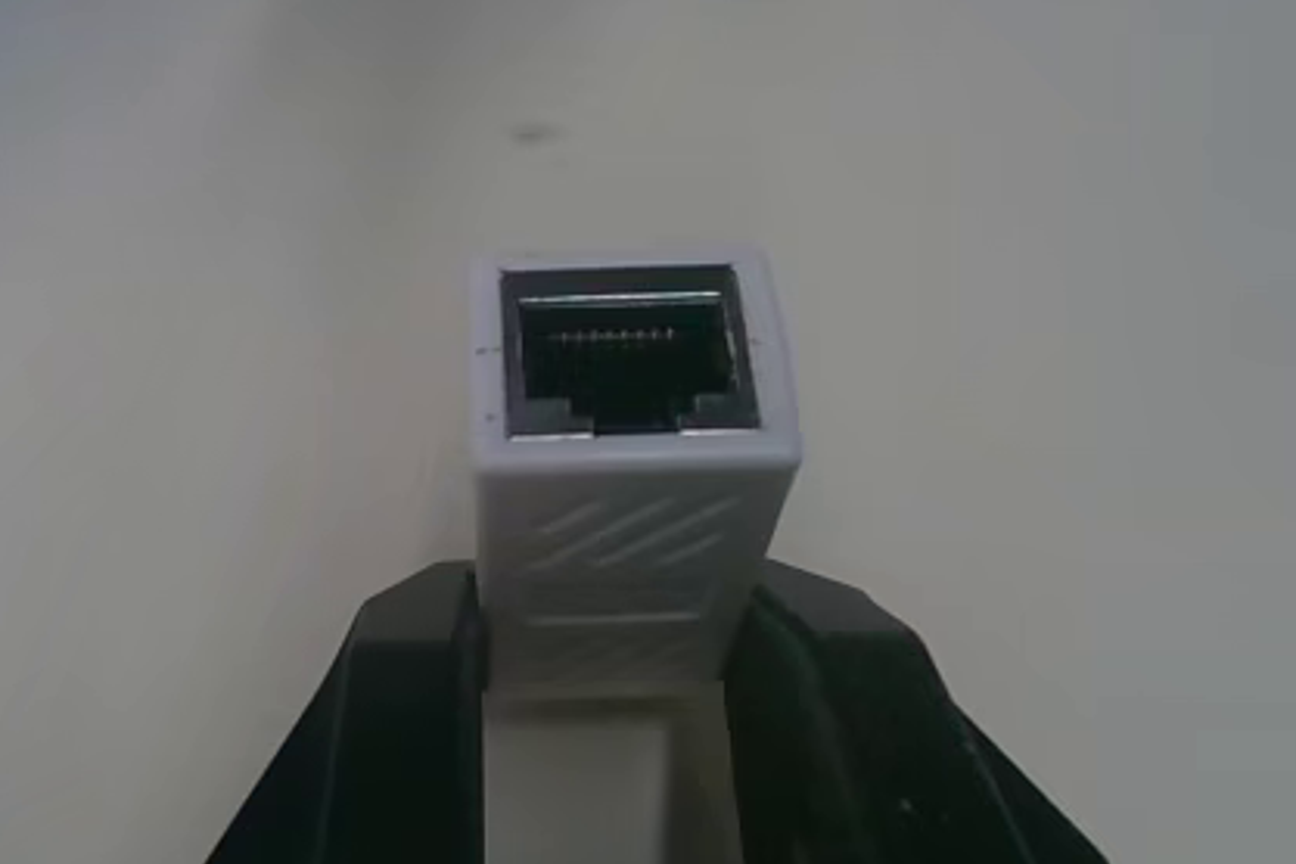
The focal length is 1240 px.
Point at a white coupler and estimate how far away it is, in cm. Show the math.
Pixel: (629, 461)
Edges: (477, 480), (797, 473)
Span in the image = sqrt((797 - 477)^2 + (480 - 473)^2) = 320 px
Real span: about 2.0 cm
Distance = focal length * real span / span in the image = 1240 * 2.0 / 320 = 7.8 cm
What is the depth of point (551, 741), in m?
0.10
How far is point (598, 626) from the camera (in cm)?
9.2
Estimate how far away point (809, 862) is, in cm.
7.2
